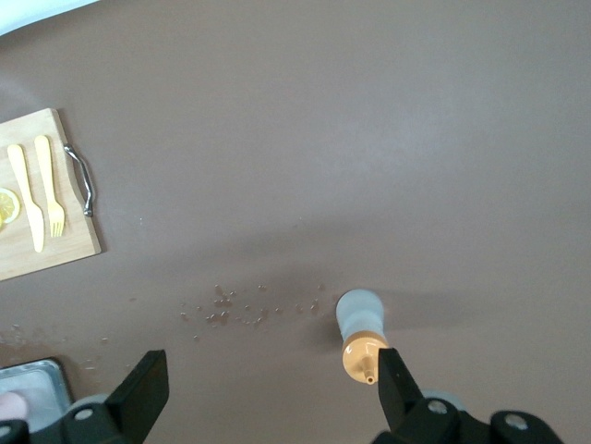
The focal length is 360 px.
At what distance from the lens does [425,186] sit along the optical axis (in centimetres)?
51.3

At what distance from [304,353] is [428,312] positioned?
0.20 meters

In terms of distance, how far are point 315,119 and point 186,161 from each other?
0.20m

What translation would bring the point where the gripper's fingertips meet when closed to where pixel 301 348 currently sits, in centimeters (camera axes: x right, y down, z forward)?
(1.7, 13.6, 39.7)

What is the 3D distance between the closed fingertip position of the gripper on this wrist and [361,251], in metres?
0.39

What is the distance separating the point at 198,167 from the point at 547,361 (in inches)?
23.41

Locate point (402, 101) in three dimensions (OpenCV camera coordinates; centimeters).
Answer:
(14.8, -17.2, 50.3)

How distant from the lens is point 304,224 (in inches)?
21.20

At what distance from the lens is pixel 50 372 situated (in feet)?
1.90

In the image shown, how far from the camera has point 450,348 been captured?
53.5 centimetres

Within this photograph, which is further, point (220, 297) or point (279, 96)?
point (220, 297)

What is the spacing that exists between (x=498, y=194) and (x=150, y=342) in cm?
58.6

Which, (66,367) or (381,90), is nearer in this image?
(381,90)

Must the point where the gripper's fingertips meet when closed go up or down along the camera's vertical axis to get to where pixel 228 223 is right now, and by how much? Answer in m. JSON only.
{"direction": "up", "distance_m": 0.060}

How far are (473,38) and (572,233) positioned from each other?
0.30 metres

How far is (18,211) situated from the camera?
1.862 ft

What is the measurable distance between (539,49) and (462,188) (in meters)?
0.21

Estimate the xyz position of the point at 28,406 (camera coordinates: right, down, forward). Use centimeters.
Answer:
(-44.2, 30.0, 58.1)

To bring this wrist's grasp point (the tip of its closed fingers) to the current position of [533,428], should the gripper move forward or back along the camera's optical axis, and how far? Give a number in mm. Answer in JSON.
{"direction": "back", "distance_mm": 72}

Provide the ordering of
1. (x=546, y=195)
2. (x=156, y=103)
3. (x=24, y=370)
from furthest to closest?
(x=24, y=370)
(x=156, y=103)
(x=546, y=195)

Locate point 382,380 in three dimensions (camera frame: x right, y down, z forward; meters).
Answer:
(0.034, 0.063, 0.142)

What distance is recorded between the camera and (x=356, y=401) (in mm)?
560

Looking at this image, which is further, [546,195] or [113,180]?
[113,180]

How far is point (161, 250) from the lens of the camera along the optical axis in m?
0.57

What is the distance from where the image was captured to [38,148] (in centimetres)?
55.5

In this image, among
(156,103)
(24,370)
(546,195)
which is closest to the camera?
(546,195)

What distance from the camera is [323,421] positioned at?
22.45 inches
